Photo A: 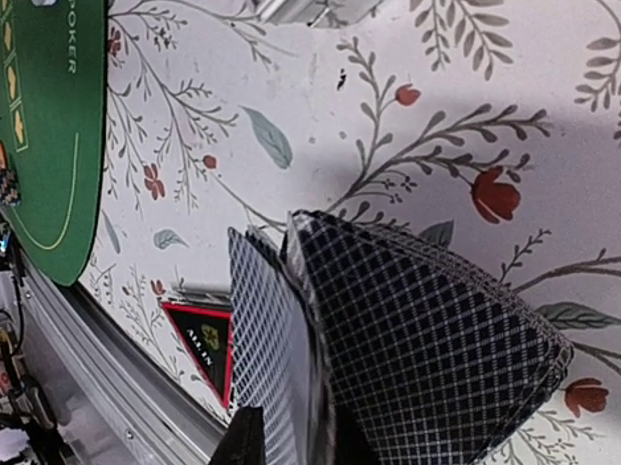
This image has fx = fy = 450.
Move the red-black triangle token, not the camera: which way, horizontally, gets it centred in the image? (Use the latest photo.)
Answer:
right
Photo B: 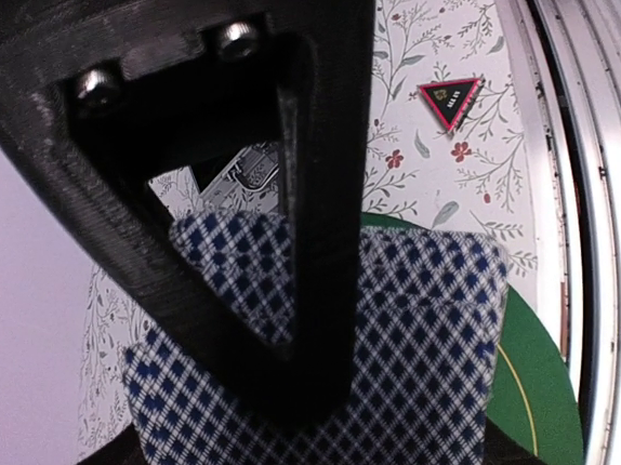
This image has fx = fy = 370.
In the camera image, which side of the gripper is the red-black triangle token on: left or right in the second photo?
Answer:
right
